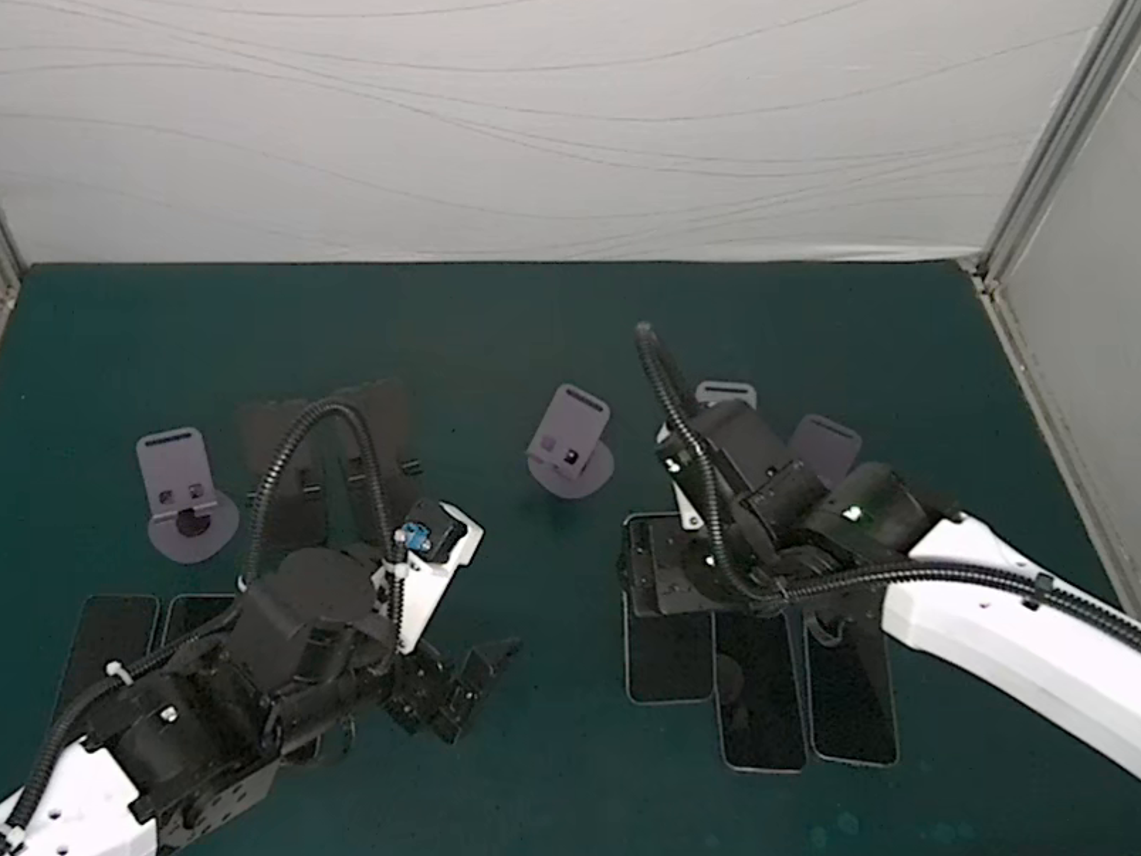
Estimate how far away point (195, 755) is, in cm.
54.6
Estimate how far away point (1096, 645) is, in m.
0.488
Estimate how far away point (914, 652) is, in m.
0.546
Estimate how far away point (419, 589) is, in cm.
64.6
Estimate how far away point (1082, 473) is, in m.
1.124
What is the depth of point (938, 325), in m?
1.204
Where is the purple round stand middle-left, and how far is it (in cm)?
(188, 511), 96.9 cm
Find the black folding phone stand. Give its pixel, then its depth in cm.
(278, 439), 95.7 cm
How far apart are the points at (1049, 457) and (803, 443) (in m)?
0.320
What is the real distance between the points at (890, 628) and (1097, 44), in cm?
78.0
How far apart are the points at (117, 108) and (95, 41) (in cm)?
8.8
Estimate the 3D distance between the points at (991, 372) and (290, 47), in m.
0.843
